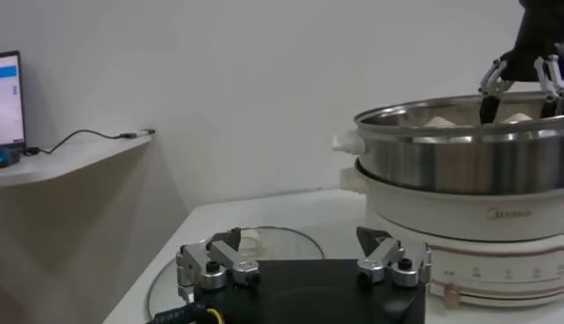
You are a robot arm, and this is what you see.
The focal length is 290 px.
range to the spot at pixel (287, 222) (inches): 24.4
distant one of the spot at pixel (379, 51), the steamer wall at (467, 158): spot at pixel (379, 51)
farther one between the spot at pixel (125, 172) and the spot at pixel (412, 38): spot at pixel (125, 172)
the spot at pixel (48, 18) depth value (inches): 27.2
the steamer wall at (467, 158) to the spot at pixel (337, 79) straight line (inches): 18.3
